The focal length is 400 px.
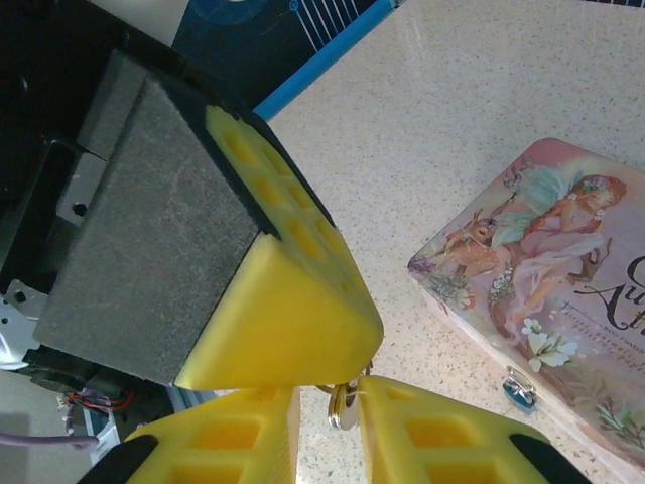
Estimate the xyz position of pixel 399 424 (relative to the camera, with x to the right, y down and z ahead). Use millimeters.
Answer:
(13, 31, 69)

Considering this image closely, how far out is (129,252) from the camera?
0.071 metres

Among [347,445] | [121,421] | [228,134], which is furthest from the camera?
[121,421]

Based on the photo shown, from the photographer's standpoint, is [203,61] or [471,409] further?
[203,61]

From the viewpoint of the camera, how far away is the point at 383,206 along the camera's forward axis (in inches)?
19.47

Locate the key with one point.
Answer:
(348, 408)

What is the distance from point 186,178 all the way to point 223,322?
0.083 ft

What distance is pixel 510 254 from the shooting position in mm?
306

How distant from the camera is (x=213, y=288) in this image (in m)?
0.069

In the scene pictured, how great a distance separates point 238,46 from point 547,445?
766mm

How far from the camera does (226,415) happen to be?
0.072m

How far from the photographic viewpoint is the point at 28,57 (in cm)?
6.8

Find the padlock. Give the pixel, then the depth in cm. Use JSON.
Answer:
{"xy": [519, 389], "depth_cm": 28.0}

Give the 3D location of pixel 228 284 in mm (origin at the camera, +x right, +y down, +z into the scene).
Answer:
(-16, 7, 68)

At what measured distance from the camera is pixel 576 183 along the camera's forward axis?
313 mm

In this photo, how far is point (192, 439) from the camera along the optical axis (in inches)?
2.56

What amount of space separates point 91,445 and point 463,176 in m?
0.557

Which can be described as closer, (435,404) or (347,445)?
(435,404)

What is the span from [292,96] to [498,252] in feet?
1.781
